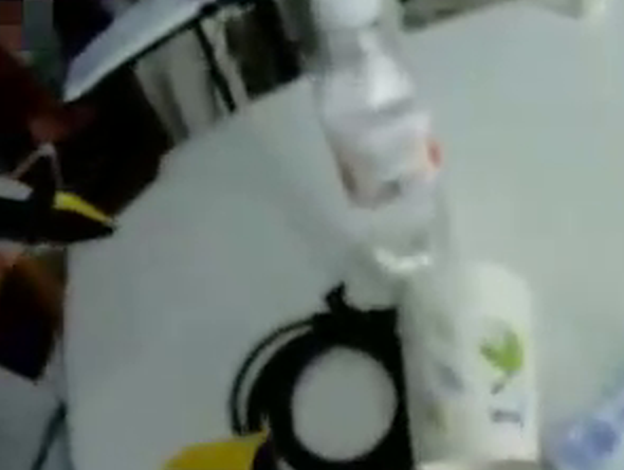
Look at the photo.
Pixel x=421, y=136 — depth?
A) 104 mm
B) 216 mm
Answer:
B
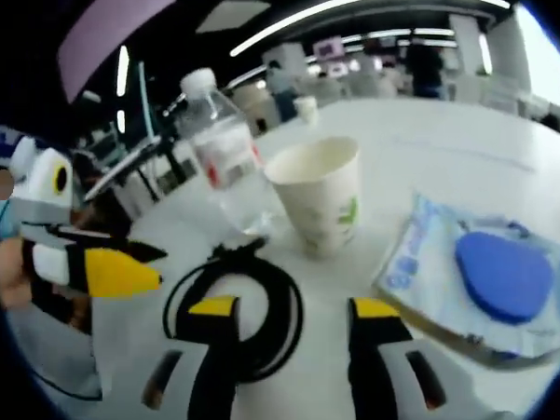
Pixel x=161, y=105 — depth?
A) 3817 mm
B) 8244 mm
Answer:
A
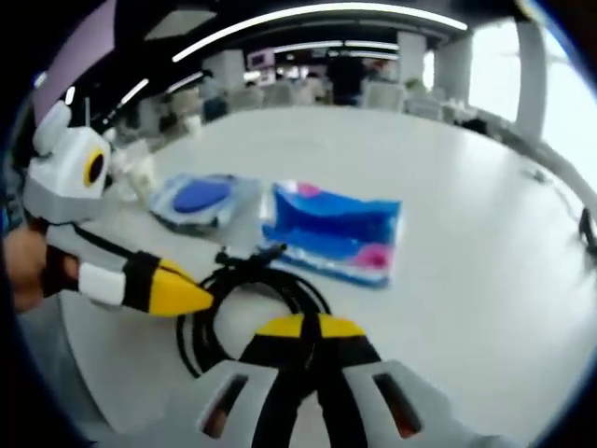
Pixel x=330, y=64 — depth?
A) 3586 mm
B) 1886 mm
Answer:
B
